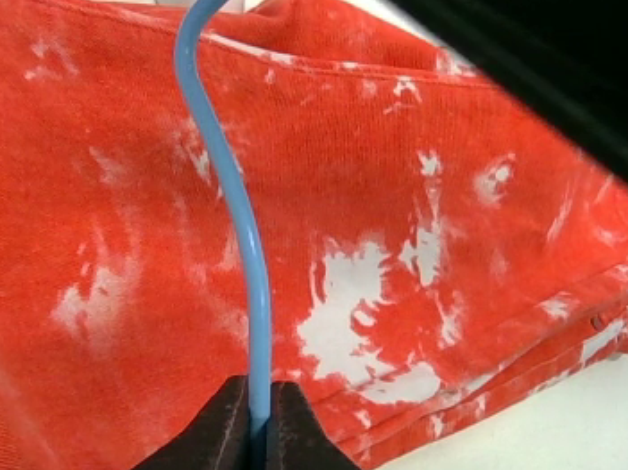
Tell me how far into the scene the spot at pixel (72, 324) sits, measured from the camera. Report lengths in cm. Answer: 19.8
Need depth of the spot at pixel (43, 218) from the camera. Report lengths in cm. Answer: 19.7
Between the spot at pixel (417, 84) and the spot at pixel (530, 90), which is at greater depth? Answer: spot at pixel (417, 84)
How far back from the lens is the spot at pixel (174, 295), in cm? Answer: 22.6
